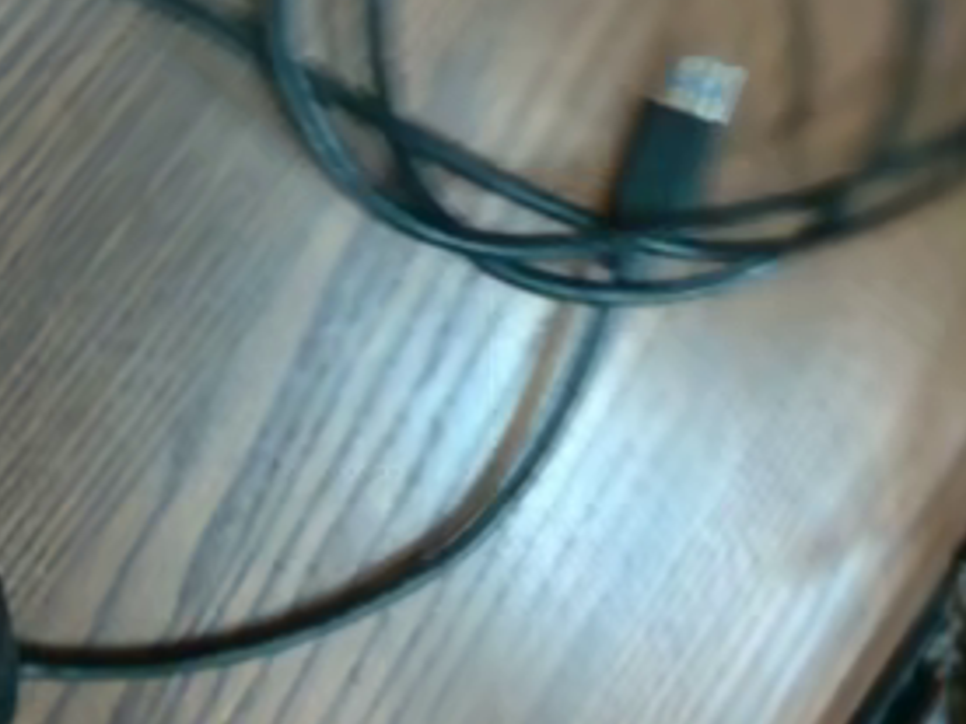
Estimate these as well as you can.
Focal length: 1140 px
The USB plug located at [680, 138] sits 24.0 cm from the camera.
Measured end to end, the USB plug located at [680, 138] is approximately 3.6 cm.
